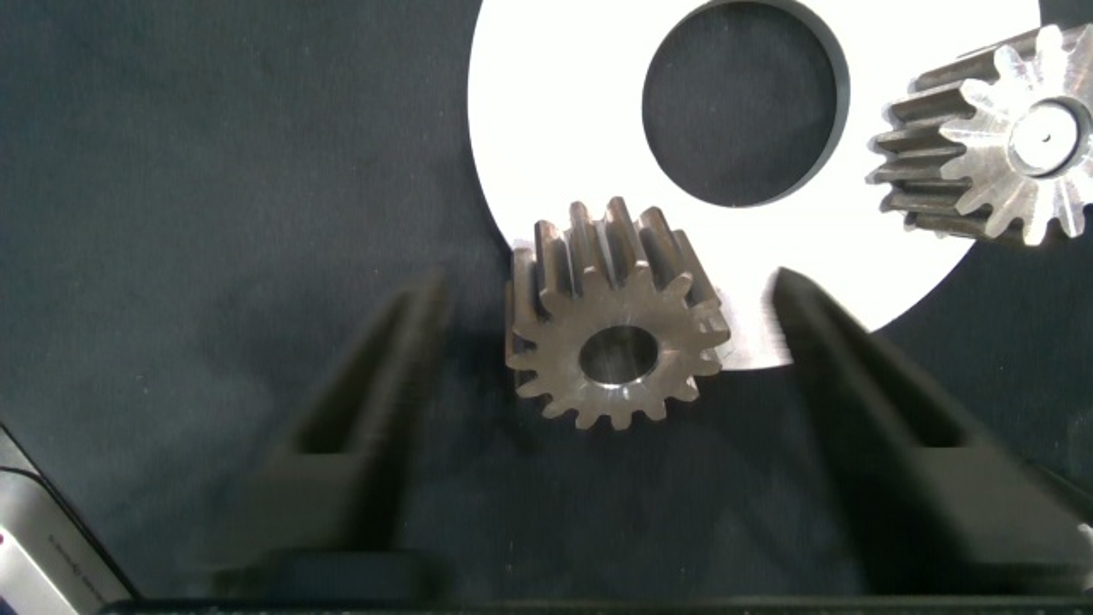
the fluted silver gear @ x=617, y=322 est. width = 4.1cm
